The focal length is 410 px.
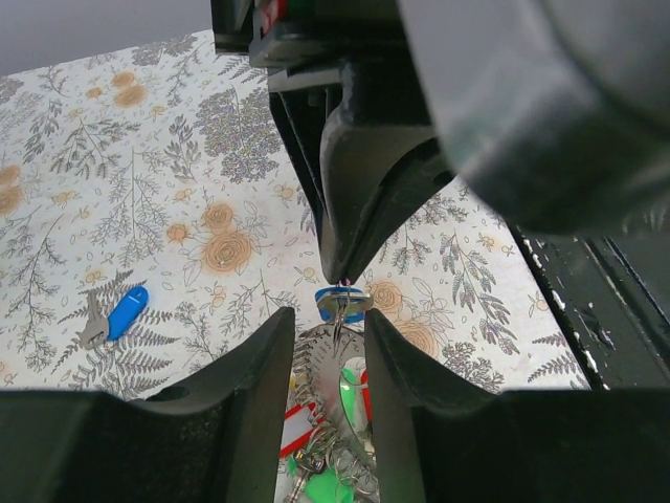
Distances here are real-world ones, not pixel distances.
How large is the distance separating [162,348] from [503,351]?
9.89 inches

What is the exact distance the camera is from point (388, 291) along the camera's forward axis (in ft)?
1.03

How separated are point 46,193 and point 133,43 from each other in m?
0.28

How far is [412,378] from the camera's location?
7.9cm

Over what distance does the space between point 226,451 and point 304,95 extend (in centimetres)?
10.7

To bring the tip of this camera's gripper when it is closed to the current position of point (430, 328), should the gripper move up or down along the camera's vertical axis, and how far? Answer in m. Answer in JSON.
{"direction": "down", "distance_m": 0.033}

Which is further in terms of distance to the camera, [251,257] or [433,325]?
[251,257]

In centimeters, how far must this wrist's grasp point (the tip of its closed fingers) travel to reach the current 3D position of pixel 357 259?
2.1

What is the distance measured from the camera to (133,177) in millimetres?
414

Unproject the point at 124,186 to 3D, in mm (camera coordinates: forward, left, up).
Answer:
(410, 216, 72)

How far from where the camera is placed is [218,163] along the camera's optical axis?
0.41m

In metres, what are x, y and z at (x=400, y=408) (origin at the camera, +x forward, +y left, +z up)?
(0.057, -0.009, -0.021)

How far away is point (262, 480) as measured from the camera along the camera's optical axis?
0.253ft

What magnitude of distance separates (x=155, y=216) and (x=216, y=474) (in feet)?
1.21

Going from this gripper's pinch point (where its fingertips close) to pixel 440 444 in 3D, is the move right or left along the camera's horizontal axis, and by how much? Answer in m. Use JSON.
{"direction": "right", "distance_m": 0.016}

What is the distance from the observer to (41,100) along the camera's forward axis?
0.51 m

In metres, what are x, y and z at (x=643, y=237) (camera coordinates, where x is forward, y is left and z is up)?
(0.308, -0.234, 0.015)

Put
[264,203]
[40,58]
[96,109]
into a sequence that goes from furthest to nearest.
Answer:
[40,58] → [96,109] → [264,203]

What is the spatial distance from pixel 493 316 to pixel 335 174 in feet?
0.77

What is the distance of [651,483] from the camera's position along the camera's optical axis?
0.097ft

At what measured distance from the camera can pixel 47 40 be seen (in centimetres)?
56.7

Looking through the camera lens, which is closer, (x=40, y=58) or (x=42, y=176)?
(x=42, y=176)

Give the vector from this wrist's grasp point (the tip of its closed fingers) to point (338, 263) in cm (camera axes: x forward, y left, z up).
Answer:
(0.2, -0.4, 1.6)

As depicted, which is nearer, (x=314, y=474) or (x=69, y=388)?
(x=314, y=474)

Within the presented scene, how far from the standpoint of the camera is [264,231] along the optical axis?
0.36m

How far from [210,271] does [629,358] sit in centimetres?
31.6

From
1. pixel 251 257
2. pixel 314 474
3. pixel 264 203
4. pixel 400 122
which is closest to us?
pixel 400 122
